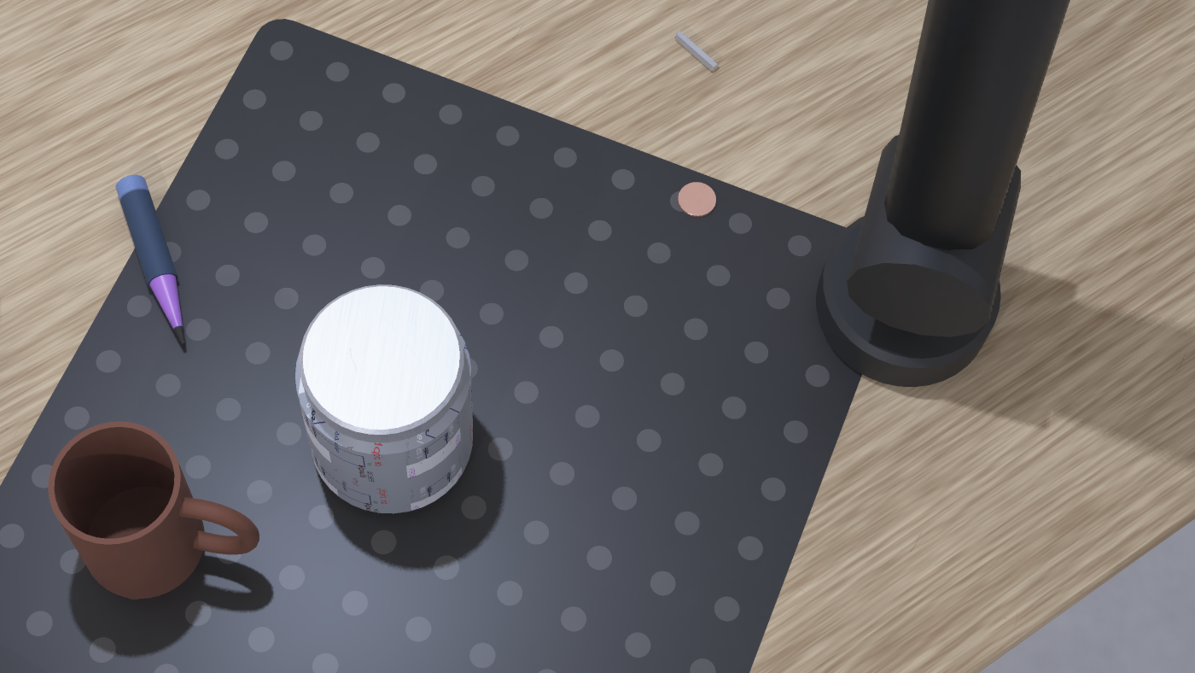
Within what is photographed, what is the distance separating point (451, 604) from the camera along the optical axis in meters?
1.07

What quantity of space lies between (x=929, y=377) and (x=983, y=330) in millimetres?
40

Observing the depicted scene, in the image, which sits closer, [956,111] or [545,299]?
[956,111]

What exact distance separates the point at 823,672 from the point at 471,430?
8.99 inches

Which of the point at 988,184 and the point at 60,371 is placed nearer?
the point at 988,184

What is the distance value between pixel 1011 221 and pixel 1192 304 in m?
0.17

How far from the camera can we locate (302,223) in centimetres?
115.5

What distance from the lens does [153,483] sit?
42.36 inches

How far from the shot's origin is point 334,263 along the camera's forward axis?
114.6cm

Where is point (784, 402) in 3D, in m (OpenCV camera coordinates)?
(0.106, 0.037, 1.123)

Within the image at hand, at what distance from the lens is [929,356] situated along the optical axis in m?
1.10

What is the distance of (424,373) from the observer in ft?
3.26

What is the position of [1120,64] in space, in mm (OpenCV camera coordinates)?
(323, -168, 1227)

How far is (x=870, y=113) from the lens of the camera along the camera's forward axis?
47.41 inches

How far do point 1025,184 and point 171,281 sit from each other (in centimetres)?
50.5

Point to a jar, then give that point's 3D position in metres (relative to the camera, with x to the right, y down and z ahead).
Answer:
(386, 398), at (-0.105, 0.031, 0.988)

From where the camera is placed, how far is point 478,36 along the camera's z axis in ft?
3.98
